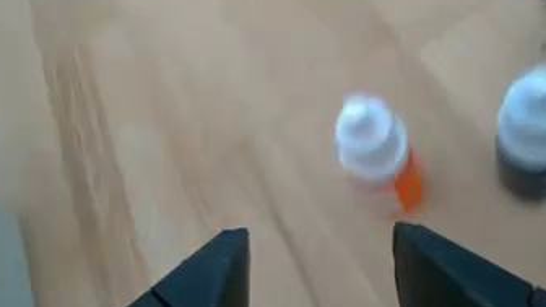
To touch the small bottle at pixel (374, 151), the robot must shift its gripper 0.015 m to the right, 0.010 m up and 0.024 m forward.
